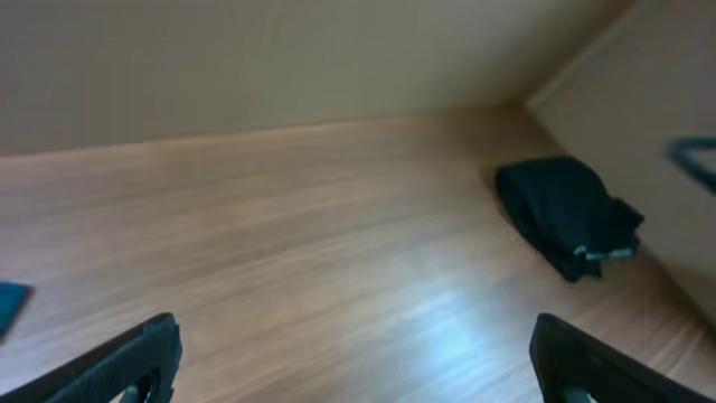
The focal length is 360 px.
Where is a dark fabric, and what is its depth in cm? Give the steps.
Location: (567, 216)
Opposite edges: (518, 164), (608, 251)
Size in pixels = sqrt((608 - 518)**2 + (251 - 164)**2) = 125 px
Real size ~ 23.0 cm
Distance = focal length * real size / size in pixels = 360 * 23.0 / 125 = 66.2 cm
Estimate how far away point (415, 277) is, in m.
0.559
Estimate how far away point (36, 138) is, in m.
0.455
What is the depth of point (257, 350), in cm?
42.9
